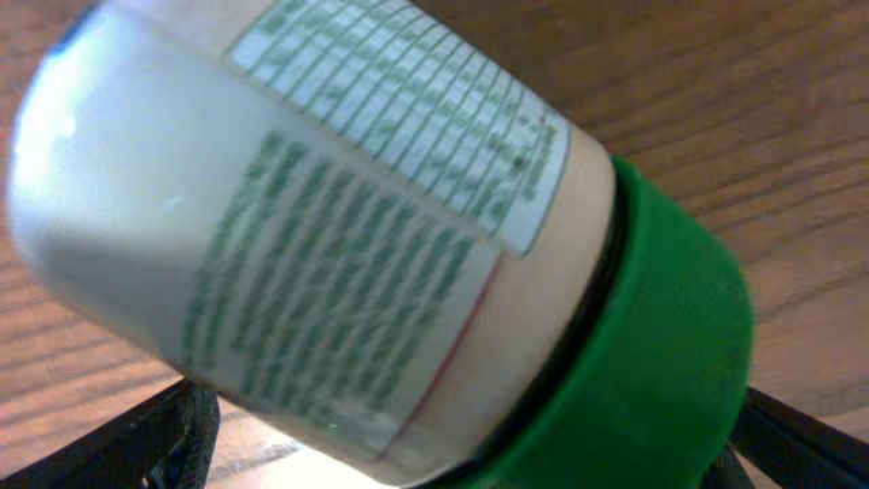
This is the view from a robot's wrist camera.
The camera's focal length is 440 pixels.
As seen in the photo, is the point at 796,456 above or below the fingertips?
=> In the photo, the point at 796,456 is below the fingertips.
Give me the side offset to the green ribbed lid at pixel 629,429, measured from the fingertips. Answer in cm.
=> Around 2.7cm to the right.
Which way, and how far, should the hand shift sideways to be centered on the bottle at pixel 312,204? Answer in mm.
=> Something like 14mm to the left.
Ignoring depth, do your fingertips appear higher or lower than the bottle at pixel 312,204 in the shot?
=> The fingertips are lower in the shot.
